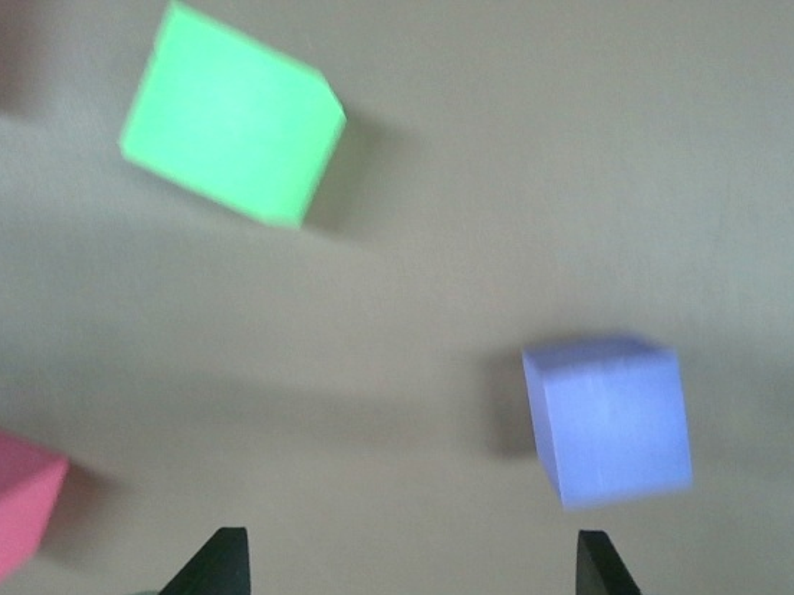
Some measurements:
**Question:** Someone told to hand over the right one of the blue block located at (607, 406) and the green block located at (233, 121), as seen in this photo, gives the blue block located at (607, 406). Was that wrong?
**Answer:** no

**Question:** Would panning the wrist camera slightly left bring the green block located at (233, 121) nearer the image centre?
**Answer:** yes

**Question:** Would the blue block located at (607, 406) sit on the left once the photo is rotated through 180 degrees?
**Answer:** yes

